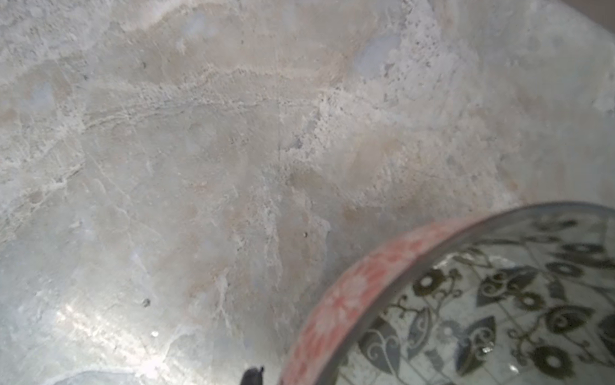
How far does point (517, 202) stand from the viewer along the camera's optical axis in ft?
0.47

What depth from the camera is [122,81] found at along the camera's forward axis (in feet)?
0.42

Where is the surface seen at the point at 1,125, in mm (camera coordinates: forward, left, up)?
(124, 110, 23)

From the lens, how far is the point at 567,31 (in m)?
0.14

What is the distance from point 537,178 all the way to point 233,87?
0.12 meters

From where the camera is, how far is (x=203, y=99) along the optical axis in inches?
5.17

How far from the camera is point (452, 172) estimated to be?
0.465ft

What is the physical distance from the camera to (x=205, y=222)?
0.434 ft

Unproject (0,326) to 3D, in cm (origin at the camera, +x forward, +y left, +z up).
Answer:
(12.6, 11.0, -4.5)

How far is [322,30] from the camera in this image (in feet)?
0.44

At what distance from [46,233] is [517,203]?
0.17m

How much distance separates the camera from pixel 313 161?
13.6cm

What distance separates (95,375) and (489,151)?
0.16m

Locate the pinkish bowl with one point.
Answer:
[523, 363]

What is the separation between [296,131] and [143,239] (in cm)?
6.6
